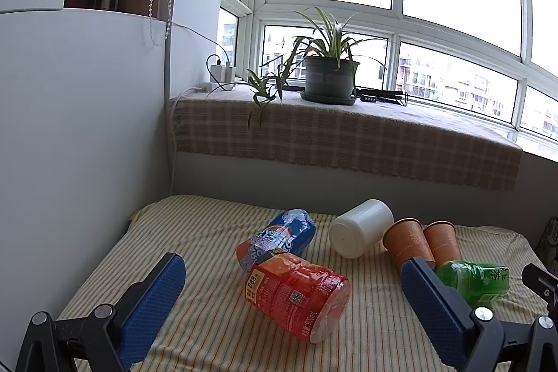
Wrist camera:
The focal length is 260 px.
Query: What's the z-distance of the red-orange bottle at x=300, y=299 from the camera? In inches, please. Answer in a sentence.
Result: The camera is separated from the red-orange bottle at x=300, y=299 by 9.1in.
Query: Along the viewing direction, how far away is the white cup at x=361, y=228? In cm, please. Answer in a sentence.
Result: The distance between the lens and the white cup at x=361, y=228 is 36.7cm.
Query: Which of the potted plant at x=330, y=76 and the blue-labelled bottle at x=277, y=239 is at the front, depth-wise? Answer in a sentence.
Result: Measured from the camera, the closer of the potted plant at x=330, y=76 and the blue-labelled bottle at x=277, y=239 is the blue-labelled bottle.
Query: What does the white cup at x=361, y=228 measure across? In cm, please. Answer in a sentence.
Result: In reality, the white cup at x=361, y=228 is 6.6cm wide.
